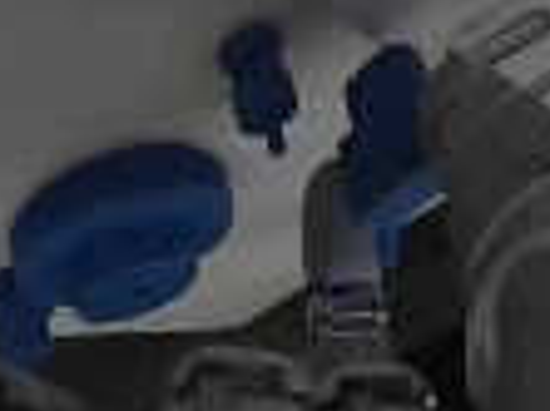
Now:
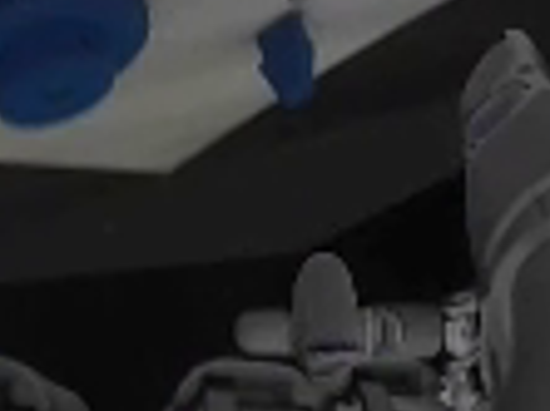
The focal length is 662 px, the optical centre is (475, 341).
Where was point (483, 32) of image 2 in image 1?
out of view
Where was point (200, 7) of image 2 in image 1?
[284, 186]
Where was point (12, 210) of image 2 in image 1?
[83, 374]
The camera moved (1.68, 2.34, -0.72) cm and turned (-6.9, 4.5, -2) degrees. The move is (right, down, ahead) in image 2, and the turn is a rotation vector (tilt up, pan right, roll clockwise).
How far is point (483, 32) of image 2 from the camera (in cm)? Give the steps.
Match in image 1: out of view, so can't triangulate
Estimated depth ≈ 34.0 cm
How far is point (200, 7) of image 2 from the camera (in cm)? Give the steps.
Match in image 1: (284, 186)
Lens distortion: too large to triangulate
Estimated depth ≈ 19.9 cm
